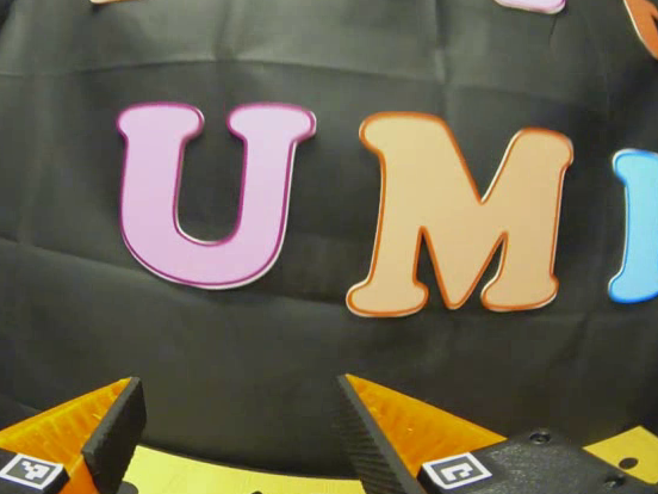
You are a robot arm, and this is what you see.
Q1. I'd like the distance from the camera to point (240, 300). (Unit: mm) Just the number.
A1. 470

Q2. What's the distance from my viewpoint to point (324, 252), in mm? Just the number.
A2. 470

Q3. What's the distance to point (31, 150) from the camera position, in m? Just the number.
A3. 0.491

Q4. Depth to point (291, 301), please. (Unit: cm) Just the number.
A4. 46.8

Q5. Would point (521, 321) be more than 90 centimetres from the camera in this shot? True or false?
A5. False.

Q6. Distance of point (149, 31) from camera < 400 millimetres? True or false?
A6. False.

